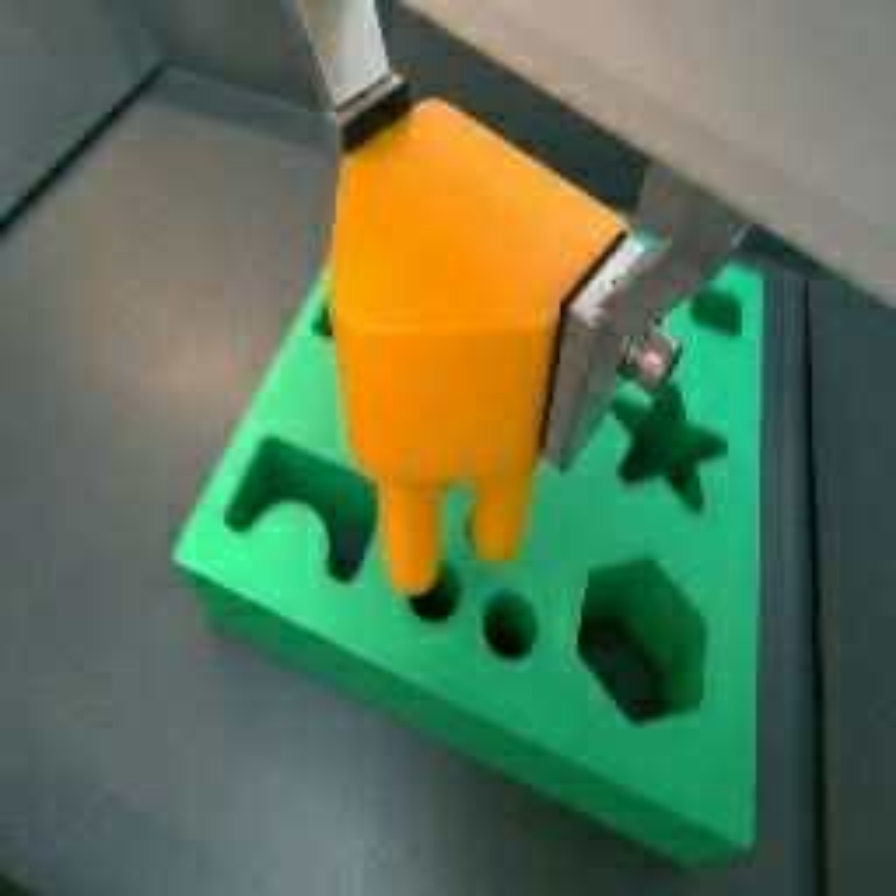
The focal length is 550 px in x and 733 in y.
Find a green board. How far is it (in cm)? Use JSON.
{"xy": [575, 673], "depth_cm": 20.6}
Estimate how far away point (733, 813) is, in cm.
18.7
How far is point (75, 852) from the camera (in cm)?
21.7
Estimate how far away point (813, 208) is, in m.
0.062
